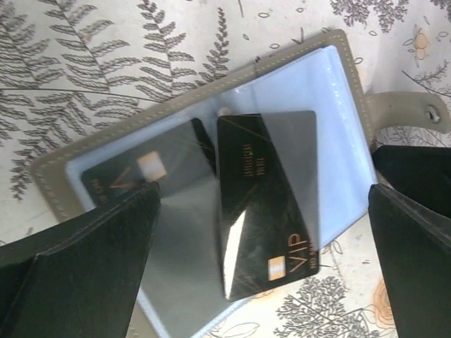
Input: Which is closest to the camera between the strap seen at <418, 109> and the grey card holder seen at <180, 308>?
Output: The closer one is the grey card holder.
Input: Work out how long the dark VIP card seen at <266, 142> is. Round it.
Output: That's around 8 cm.
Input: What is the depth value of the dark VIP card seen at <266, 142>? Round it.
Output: Looks like 17 cm.
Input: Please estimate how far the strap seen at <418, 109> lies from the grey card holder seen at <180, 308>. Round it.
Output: Close to 16 cm.
